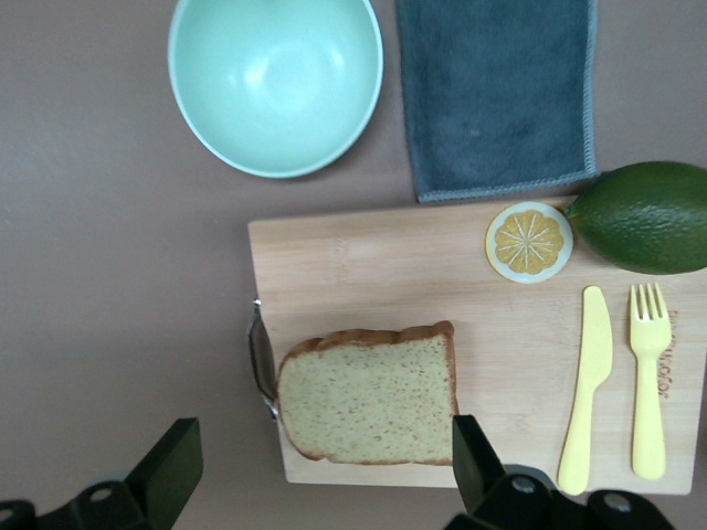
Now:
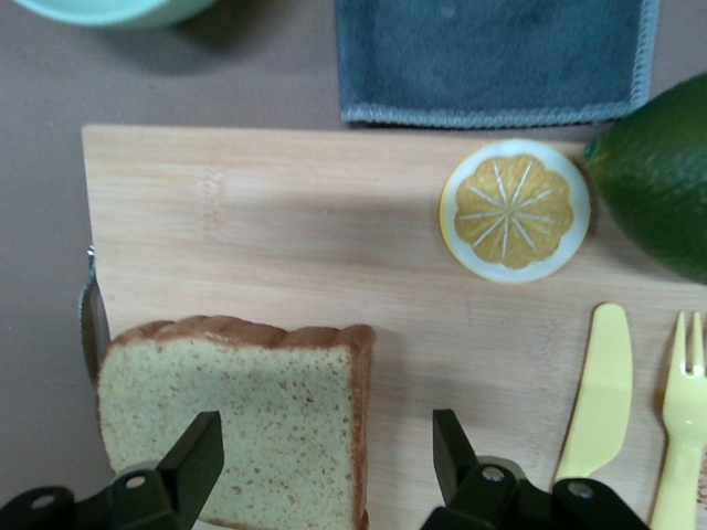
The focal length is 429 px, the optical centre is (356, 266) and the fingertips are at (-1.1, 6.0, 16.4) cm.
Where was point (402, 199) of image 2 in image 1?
[462, 242]
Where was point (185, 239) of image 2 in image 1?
[323, 284]
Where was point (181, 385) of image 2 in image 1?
[337, 377]
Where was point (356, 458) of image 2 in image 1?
[454, 403]
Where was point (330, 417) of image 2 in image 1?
[435, 380]
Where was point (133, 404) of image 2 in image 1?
[303, 395]
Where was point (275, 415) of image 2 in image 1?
[400, 385]
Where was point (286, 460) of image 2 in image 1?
[410, 412]
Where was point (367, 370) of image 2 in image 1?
[454, 347]
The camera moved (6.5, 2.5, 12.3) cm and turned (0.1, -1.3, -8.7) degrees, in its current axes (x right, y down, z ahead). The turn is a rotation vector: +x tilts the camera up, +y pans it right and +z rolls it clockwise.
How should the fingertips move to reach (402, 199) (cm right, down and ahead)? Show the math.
Match in image 1: (462, 242)
Lens distortion: small
Corrected for the turn = (462, 242) rotated by (-0.1, 1.3, 8.7) degrees = (475, 260)
Disparity in x = 475 - 402 = 73 px
Pixels from centre = 475 - 356 = 119 px
Depth = (focal length × move right - pixels from centre × move ahead) / disparity = (429 × 6.5 - 119 × 12.3) / 73 = (2788.5 - 1463.7) / 73 = 1324.8 / 73 = 18.1 cm
Right of the camera = (x - centre x) × depth / focal length = (402 - 356) × 18.1 / 429 = 1.9 cm
Down from the camera = (y - centre y) × depth / focal length = (199 - 266) × 18.1 / 429 = -2.8 cm
From the fingertips = (right, down, depth) - fingertips = (1.9, -2.8, 18.1) - (-1.1, 6.0, 16.4) = (3.0, -8.8, 1.7) cm
Between the fingers? no
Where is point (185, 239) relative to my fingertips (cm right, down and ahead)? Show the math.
Match in image 1: (323, 284)
Lens distortion: small
Corrected for the turn = (323, 284) rotated by (-0.1, 1.3, 8.7) degrees = (330, 280)
Disparity in x = 330 - 185 = 145 px
Pixels from centre = 330 - 356 = -26 px
Depth = (focal length × move right - pixels from centre × move ahead) / disparity = (429 × 6.5 - (-26) × 12.3) / 145 = (2788.5 - (-319.8)) / 145 = 3108.3 / 145 = 21.4 cm
Right of the camera = (x - centre x) × depth / focal length = (185 - 356) × 21.4 / 429 = -8.5 cm
Down from the camera = (y - centre y) × depth / focal length = (239 - 266) × 21.4 / 429 = -1.3 cm
From the fingertips = (right, down, depth) - fingertips = (-8.5, -1.3, 21.4) - (-1.1, 6.0, 16.4) = (-7.4, -7.3, 5.0) cm
Between the fingers? no
